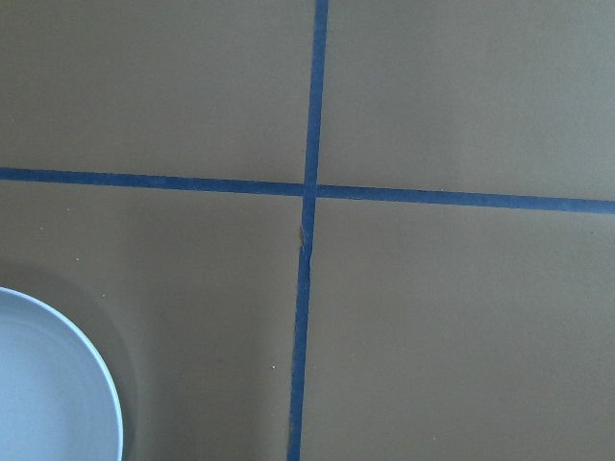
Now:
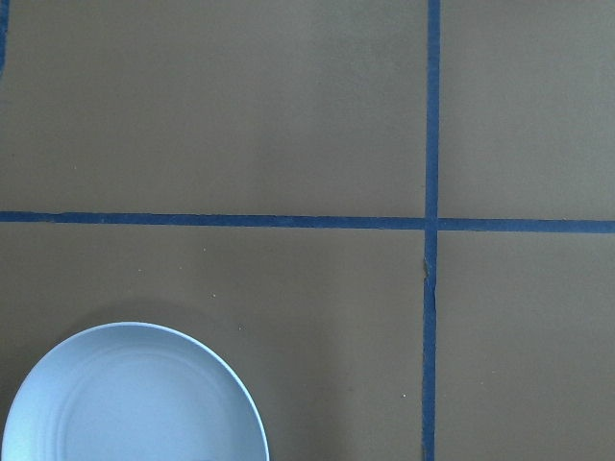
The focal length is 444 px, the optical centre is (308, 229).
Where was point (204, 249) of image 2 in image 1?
[67, 208]
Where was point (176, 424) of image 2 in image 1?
[29, 395]
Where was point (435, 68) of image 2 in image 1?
[321, 29]
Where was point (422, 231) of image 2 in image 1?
[300, 198]
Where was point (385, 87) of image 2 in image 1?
[269, 45]
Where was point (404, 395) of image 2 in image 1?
[273, 366]
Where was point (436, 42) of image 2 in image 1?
[324, 1]
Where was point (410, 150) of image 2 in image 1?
[292, 112]
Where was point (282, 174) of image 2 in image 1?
[156, 131]
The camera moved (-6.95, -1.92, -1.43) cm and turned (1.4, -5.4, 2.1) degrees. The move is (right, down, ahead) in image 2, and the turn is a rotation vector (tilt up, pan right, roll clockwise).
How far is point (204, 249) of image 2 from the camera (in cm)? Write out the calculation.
Match in image 1: (67, 208)
Lens distortion: small
Without the rotation = (67, 208) rotated by (-1.4, 5.4, -2.1) degrees = (118, 227)
Shift in x = 118 - 204 = -86 px
Pixels from centre = 118 - 308 = -190 px
Depth = (focal length · move right - pixels from centre · move ahead) / shift = (444 · (-6.95) - (-190) · (-1.43)) / (-86) = (-3085.8 - 271.7) / (-86) = -3357.5 / (-86) = 39.0 cm
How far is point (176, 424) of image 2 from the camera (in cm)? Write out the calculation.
Match in image 1: (29, 395)
Lens distortion: small
Without the rotation = (29, 395) rotated by (-1.4, 5.4, -2.1) degrees = (88, 408)
Shift in x = 88 - 176 = -88 px
Pixels from centre = 88 - 308 = -220 px
Depth = (focal length · move right - pixels from centre · move ahead) / shift = (444 · (-6.95) - (-220) · (-1.43)) / (-88) = (-3085.8 - 314.6) / (-88) = -3400.4 / (-88) = 38.6 cm
